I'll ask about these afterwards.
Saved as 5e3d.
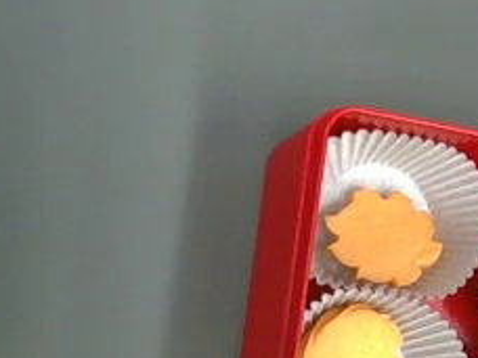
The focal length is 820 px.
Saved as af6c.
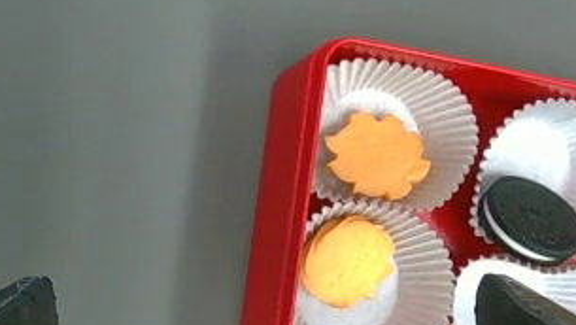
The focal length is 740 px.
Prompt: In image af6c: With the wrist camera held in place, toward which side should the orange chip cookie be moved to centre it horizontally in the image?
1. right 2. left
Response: 2

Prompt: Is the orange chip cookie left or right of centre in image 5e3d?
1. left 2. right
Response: 2

